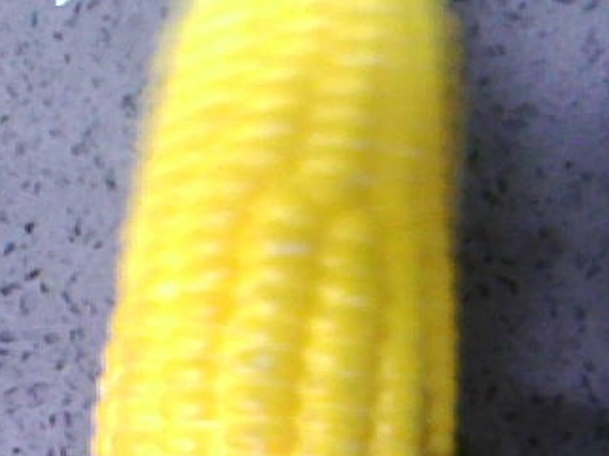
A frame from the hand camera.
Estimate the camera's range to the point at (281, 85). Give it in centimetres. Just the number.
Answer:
11.4
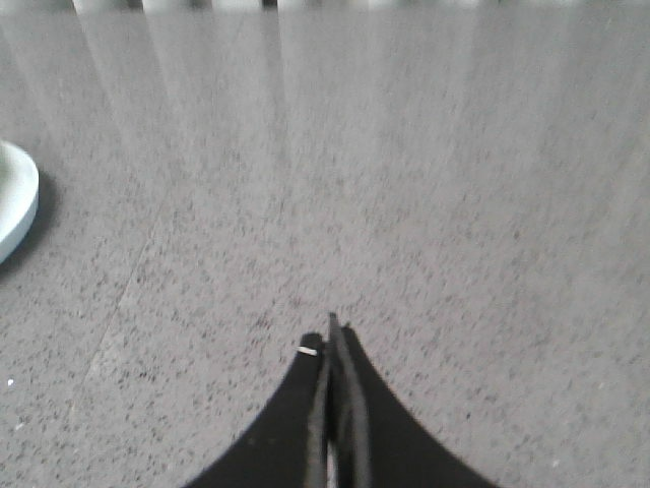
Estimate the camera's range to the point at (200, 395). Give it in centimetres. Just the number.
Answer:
24.1
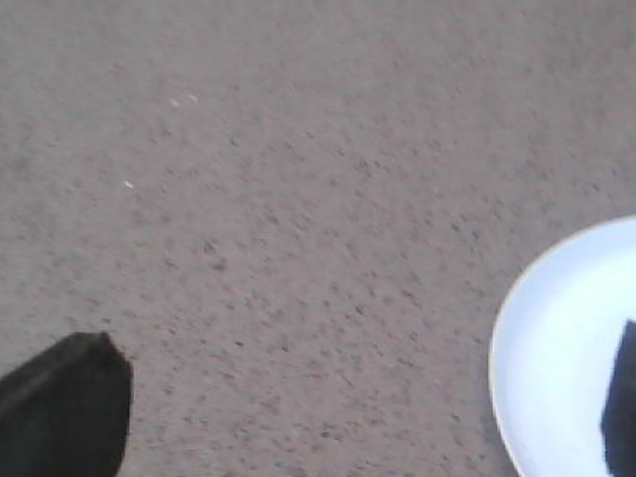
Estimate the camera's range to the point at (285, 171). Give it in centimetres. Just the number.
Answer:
41.7
